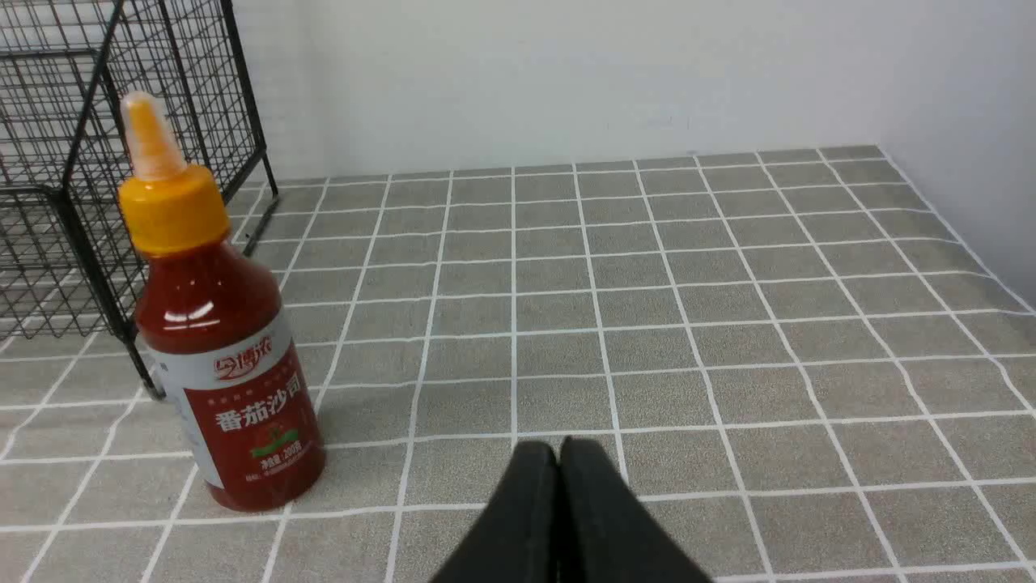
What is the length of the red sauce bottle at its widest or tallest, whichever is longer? 17.6cm.
